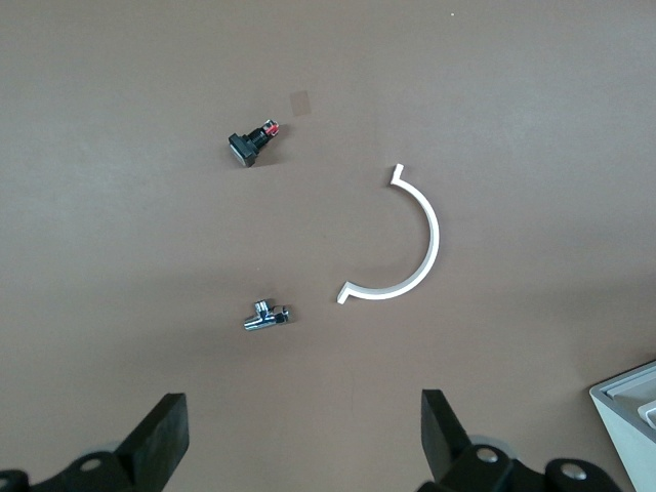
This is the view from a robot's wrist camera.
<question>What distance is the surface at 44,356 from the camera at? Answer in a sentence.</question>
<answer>The distance from the camera to the surface at 44,356 is 57.1 cm.</answer>
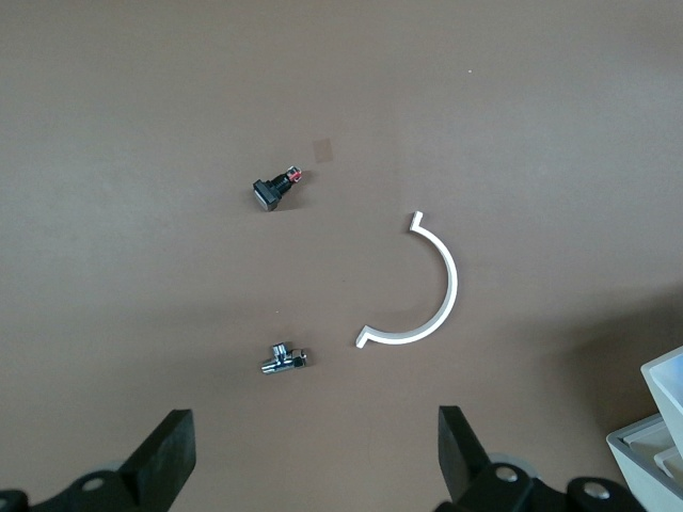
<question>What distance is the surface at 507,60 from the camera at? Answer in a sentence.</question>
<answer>The distance from the camera to the surface at 507,60 is 52.8 cm.</answer>
